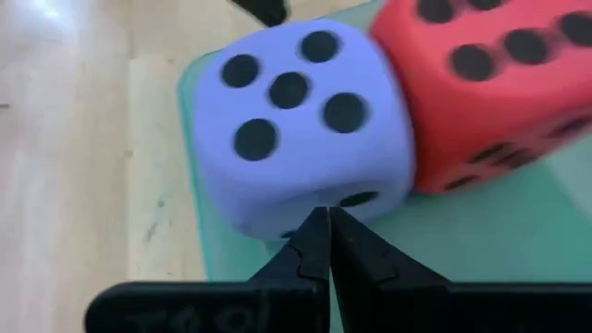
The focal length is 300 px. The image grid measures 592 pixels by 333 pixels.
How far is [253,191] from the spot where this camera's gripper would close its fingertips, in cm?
2.9

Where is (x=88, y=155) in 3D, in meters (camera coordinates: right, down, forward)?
(-0.160, -0.013, 0.234)

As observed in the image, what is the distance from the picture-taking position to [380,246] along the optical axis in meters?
0.08

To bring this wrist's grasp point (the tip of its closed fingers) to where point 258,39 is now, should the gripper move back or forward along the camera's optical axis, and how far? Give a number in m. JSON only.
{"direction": "forward", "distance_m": 0.023}

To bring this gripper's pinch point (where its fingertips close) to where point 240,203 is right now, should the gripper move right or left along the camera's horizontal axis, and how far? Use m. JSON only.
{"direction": "left", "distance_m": 0.032}

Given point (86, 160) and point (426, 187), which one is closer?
point (426, 187)

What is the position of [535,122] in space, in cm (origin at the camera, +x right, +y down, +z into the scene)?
(7.6, -1.6, 9.9)

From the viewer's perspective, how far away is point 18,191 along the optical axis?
0.23 meters

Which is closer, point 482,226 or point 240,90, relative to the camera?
point 240,90

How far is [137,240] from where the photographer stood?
0.20 metres

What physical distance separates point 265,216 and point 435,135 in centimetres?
7.1

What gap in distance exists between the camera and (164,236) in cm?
19.8

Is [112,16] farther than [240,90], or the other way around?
[112,16]

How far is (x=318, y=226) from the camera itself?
0.09 meters

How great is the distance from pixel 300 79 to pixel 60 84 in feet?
0.86

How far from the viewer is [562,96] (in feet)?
0.31

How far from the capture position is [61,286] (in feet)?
0.64

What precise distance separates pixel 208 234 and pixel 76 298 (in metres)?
0.09

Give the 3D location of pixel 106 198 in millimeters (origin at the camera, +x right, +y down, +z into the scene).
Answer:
(-134, 18, 216)

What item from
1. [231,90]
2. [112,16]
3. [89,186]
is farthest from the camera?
[112,16]

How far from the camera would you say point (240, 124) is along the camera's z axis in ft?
0.39

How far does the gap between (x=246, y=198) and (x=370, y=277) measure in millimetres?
59

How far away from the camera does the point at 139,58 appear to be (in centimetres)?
26.8

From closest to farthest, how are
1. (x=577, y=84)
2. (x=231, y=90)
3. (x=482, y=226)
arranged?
(x=577, y=84) < (x=231, y=90) < (x=482, y=226)

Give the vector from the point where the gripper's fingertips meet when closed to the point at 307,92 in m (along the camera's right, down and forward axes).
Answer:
(-0.007, -0.049, 0.009)

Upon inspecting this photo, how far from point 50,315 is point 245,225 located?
0.527 feet

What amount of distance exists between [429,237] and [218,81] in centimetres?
13.4
